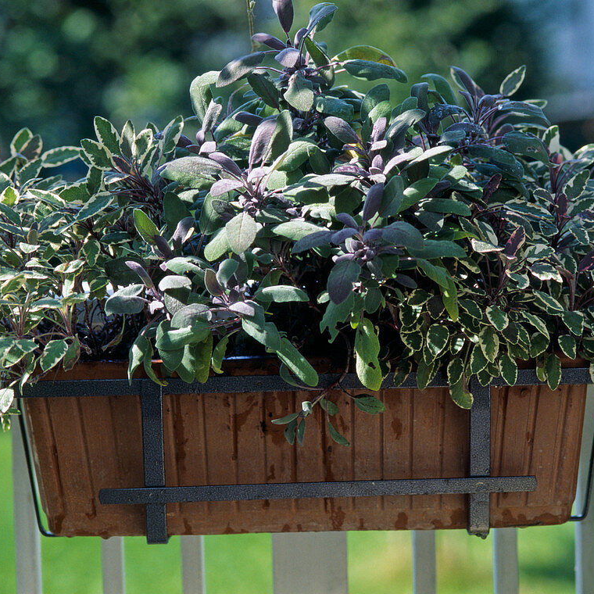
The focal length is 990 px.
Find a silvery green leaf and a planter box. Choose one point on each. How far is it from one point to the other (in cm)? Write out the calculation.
Silvery green leaf: pixel (374, 70), depth ≈ 84.3 cm
Planter box: pixel (264, 455), depth ≈ 90.2 cm
Difference in the image plane ≈ 35.0 cm
Depth difference = 90.2 - 84.3 = 5.9 cm
Distance = sqrt(difference in the image plane^2 + depth difference^2) = sqrt(35.0^2 + 5.9^2) = 35.5 cm
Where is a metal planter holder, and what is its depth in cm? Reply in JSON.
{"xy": [294, 492], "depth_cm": 89.3}
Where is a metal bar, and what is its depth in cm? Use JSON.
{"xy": [266, 384], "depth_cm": 86.5}
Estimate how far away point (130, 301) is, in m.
0.80
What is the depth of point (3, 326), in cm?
87.5
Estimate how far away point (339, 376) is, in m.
0.87
